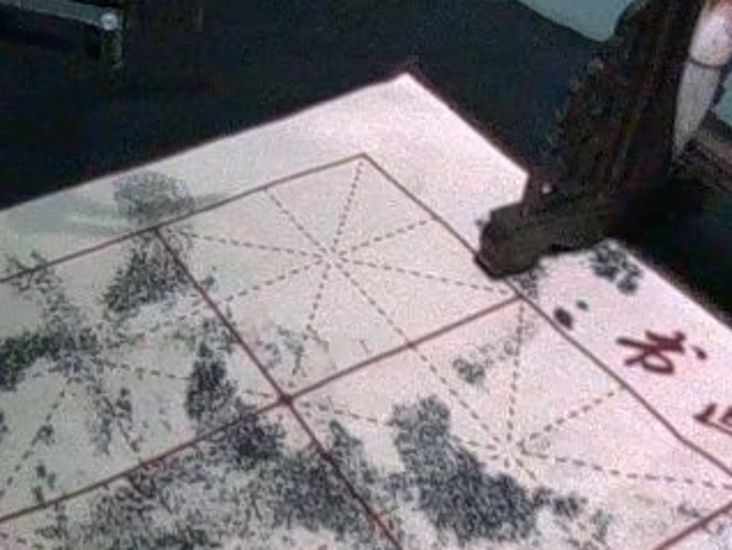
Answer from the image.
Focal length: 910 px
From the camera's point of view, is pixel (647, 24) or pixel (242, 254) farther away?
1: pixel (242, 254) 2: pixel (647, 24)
1

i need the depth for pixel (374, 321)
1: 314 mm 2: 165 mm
1

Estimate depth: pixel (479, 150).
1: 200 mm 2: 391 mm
2

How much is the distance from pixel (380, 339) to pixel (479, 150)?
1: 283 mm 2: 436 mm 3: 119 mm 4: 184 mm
3

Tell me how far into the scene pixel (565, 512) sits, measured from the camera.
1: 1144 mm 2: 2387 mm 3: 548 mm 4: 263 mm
4

